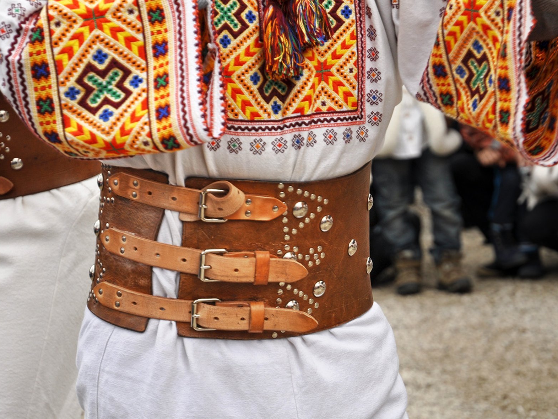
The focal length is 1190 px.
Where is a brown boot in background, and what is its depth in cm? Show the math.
Pixel: (408, 273)
Opposite edges: (406, 250), (408, 293)
Apparent span = sqrt((408 - 406)^2 + (293 - 250)^2) = 43 px
Real span: about 16.2 cm
Depth = focal length * real span / apparent span = 1190 * 16.2 / 43 = 448.3 cm
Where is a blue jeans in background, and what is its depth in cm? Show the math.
Pixel: (402, 195)
Opposite edges: (391, 158), (440, 256)
Apparent span = sqrt((440 - 391)^2 + (256 - 158)^2) = 110 px
Real span: about 40.5 cm
Depth = focal length * real span / apparent span = 1190 * 40.5 / 110 = 438.1 cm
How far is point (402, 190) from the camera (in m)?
4.382
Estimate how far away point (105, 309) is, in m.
2.027
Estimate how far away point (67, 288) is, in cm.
242.7
